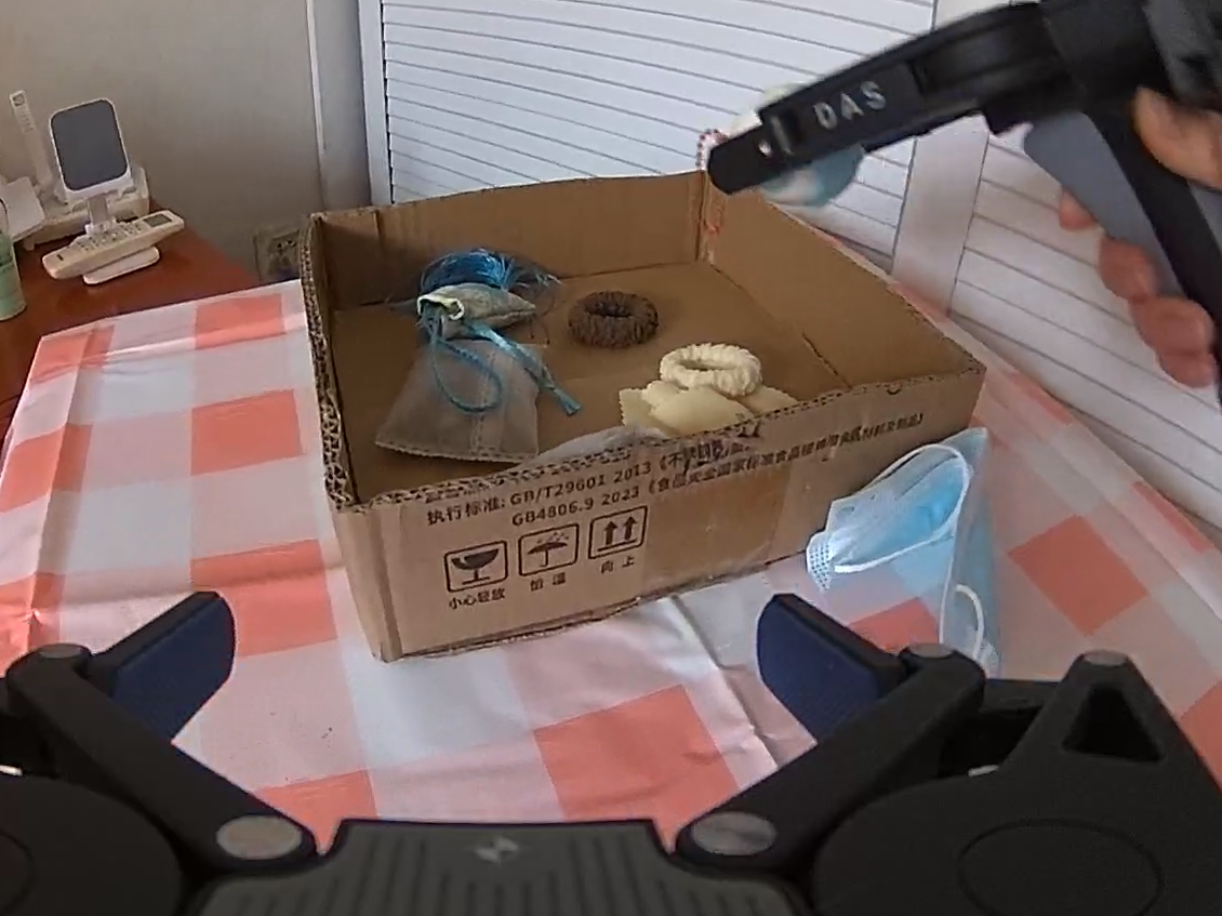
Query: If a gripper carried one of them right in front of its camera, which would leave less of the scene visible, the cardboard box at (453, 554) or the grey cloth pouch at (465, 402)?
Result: the cardboard box
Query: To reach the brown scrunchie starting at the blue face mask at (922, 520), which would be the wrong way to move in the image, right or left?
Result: right
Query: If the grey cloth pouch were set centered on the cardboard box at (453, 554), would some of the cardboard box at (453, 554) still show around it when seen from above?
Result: yes
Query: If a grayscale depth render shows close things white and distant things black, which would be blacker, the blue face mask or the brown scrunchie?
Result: the brown scrunchie
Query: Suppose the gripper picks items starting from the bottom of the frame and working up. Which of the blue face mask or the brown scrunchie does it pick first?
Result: the blue face mask
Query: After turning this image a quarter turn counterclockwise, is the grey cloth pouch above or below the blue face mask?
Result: below
